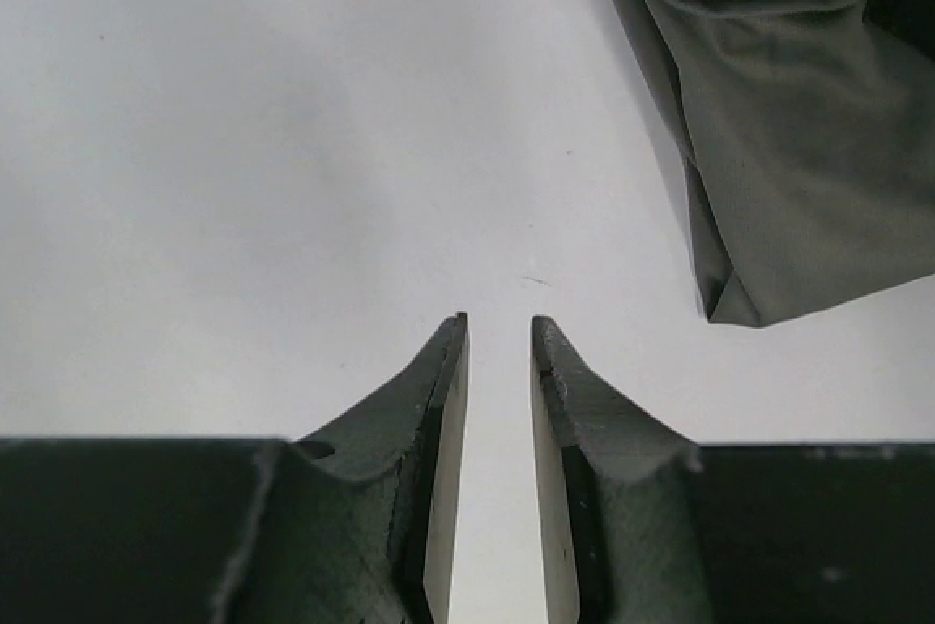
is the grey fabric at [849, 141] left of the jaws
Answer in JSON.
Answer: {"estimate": false}
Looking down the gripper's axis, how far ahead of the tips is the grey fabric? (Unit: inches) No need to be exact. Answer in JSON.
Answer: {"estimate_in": 4}
